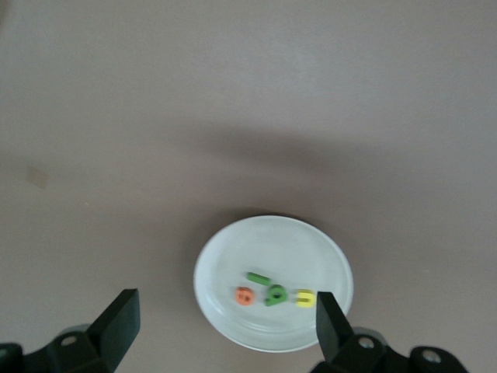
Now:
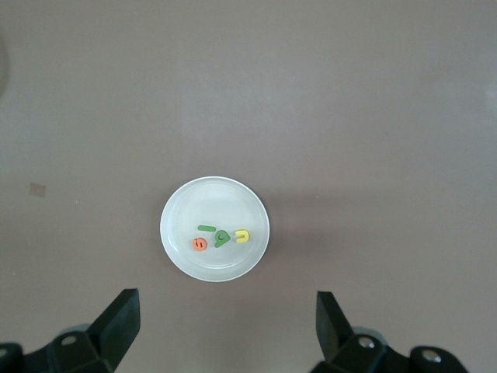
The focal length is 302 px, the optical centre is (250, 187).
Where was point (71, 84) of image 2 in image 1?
[100, 34]
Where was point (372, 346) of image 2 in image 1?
on the gripper
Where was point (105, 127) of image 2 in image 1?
[140, 109]
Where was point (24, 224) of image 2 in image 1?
[16, 217]
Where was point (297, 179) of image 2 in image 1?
[406, 242]
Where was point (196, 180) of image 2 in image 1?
[260, 218]
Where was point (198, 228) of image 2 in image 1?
[247, 275]
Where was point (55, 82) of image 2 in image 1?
[76, 27]
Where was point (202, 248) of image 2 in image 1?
[246, 302]
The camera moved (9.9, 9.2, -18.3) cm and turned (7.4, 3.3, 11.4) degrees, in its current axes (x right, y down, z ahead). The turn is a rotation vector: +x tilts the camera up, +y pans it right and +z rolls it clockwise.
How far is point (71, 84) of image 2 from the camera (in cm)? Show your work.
Match in image 1: (100, 34)
Lens distortion: small
Without the rotation = (100, 34) rotated by (-7.4, -3.3, -11.4) degrees = (62, 109)
Parallax in y = 109 - 84 = 25 px
Pixels from centre = 109 - 187 = -78 px
Depth = (focal length * move down - pixels from centre * move ahead) / parallax = (302 * 9.2 - (-78) * (-18.3)) / 25 = (2778.4 - 1427.4) / 25 = 1351 / 25 = 54.0 cm
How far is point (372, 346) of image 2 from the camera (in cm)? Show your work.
Match in image 1: it moves with the camera, so can't triangulate
Depth by eye ~ 10.1 cm
